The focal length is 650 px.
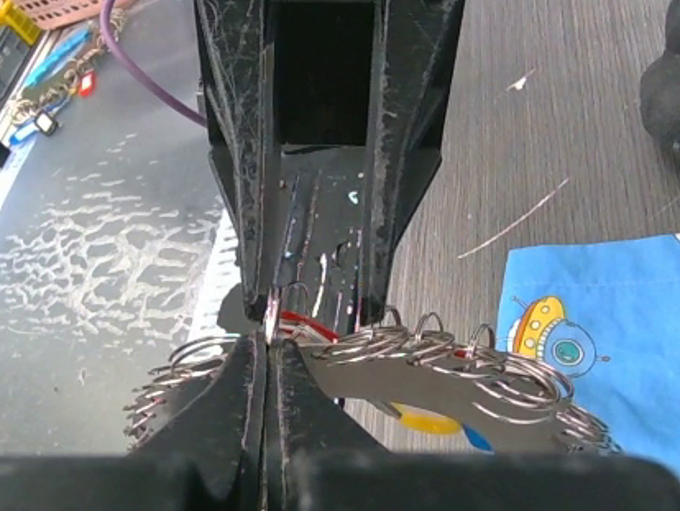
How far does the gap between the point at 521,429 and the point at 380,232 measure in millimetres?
61

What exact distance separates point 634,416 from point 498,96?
249 mm

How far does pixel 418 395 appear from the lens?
16.6cm

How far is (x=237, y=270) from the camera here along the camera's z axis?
0.472 meters

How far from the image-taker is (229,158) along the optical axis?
7.98 inches

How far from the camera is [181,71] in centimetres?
68.8

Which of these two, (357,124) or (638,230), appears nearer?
(357,124)

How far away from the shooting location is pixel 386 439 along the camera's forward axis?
1.155 ft

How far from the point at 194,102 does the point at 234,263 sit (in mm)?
231

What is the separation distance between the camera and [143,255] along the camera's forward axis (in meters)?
0.533

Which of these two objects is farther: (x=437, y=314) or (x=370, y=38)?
(x=437, y=314)

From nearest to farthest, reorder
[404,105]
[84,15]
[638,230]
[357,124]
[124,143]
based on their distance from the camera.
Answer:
[404,105]
[357,124]
[638,230]
[124,143]
[84,15]

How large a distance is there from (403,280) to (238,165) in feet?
0.852

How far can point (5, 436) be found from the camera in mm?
480

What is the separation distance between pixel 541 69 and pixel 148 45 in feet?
1.608

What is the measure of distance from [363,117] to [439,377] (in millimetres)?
88

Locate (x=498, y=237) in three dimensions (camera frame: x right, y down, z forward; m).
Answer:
(0.094, -0.011, 0.396)

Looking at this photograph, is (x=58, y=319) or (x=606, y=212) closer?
(x=606, y=212)

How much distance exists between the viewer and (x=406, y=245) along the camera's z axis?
0.423 meters

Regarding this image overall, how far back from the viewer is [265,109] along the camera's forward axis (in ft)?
0.527

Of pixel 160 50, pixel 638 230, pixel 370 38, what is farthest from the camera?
pixel 160 50

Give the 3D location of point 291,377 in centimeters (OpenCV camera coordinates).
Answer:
(-0.9, 2.2, 11.4)

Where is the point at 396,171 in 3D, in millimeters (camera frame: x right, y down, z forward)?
(13, -20, 159)
